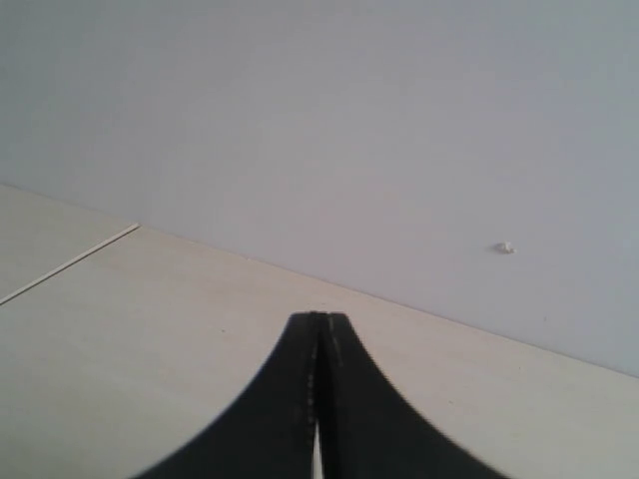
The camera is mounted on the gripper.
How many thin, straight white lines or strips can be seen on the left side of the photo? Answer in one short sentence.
There is one thin white strip on the left.
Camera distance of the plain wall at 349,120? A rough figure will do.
63 cm.
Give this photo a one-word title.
Emptiness
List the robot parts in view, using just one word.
Gripper
